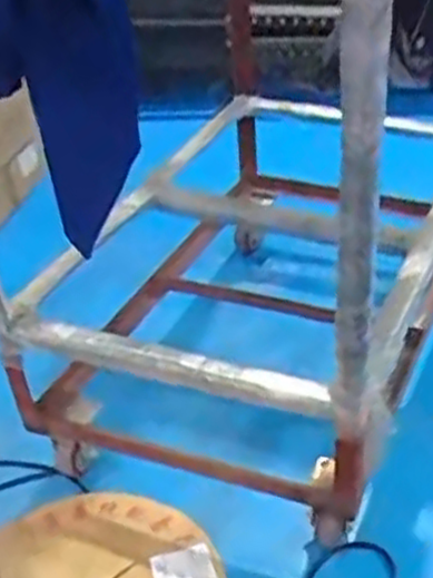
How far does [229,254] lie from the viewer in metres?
2.12

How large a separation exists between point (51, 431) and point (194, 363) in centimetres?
45.7

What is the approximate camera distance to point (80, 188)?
3.885ft

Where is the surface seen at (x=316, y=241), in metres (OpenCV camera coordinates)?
(0.265, -0.125, 2.175)

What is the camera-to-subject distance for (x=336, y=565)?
1.35 m

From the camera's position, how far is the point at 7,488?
1576 mm

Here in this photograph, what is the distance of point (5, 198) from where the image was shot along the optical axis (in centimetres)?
242.4

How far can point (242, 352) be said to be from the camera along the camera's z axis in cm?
199.3

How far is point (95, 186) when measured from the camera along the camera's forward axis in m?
1.18

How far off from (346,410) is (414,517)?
0.42 metres

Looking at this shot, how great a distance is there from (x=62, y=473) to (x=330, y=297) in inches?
35.52

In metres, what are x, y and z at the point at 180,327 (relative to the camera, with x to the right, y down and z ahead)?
(-0.081, 0.093, 1.935)

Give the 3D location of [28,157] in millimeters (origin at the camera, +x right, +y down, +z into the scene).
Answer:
(-538, -373, 2520)

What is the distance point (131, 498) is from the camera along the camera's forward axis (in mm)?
1502

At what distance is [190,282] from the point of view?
1.98 meters

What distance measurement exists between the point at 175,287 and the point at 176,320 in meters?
0.07

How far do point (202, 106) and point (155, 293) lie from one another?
1.09 meters

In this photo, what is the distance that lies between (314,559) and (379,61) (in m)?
0.85
